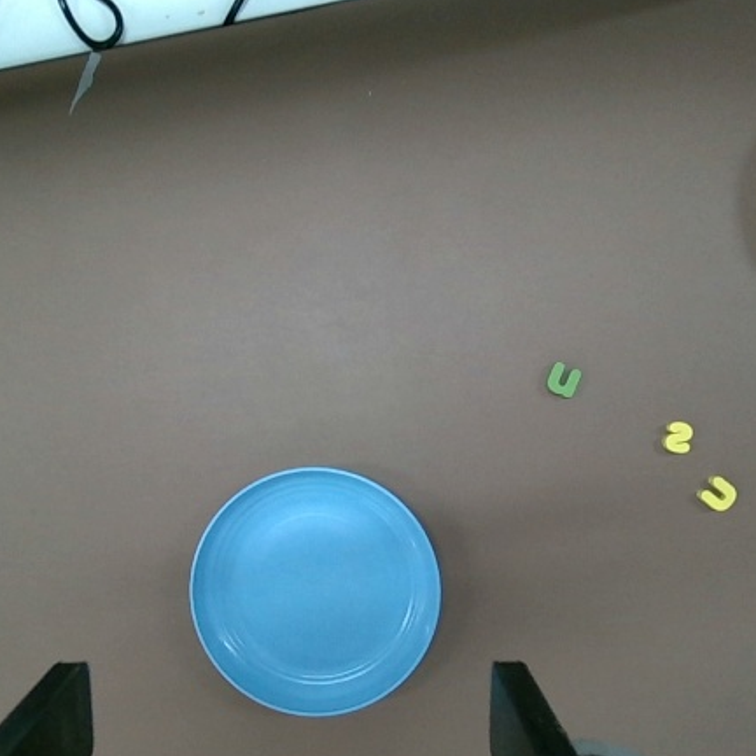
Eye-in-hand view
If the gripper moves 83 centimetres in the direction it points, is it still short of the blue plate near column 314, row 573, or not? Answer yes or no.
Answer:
no
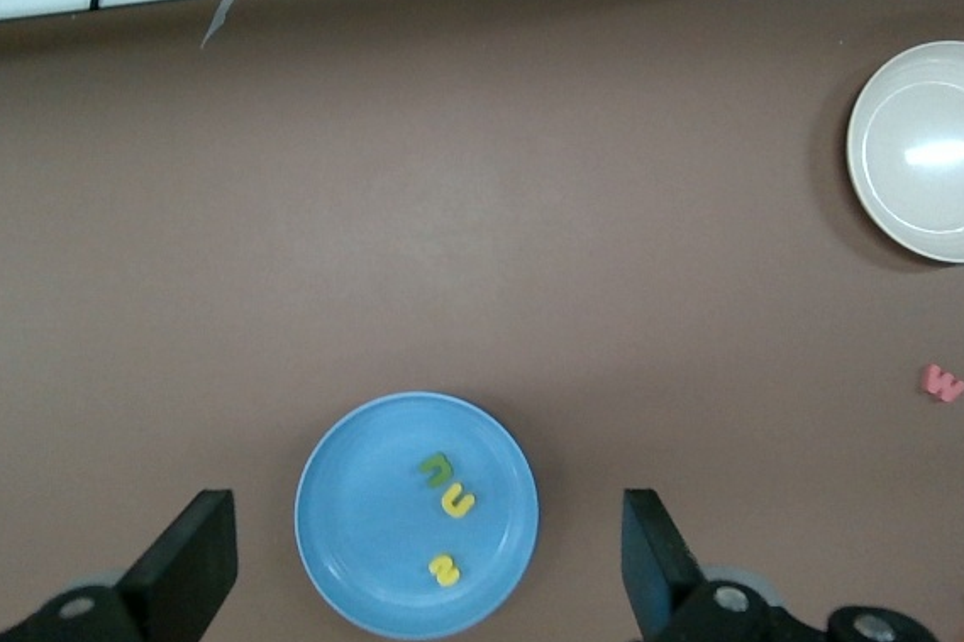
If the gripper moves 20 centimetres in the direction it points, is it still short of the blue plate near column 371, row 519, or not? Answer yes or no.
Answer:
yes
